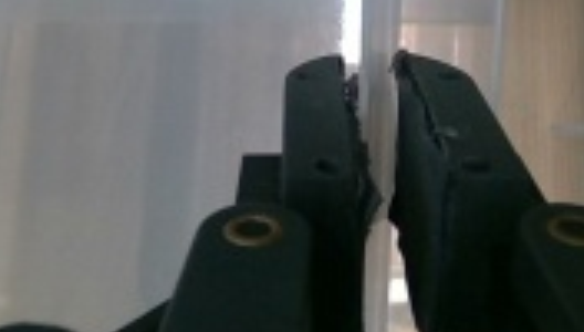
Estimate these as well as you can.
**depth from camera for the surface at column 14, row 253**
The camera is 22.9 centimetres from the surface at column 14, row 253.

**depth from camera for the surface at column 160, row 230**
The camera is 20.9 centimetres from the surface at column 160, row 230.

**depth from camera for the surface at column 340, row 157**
The camera is 8.6 centimetres from the surface at column 340, row 157.

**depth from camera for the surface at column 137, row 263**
The camera is 21.2 centimetres from the surface at column 137, row 263.

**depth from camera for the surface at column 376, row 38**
The camera is 12.8 centimetres from the surface at column 376, row 38.

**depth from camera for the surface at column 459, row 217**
The camera is 8.0 centimetres from the surface at column 459, row 217.

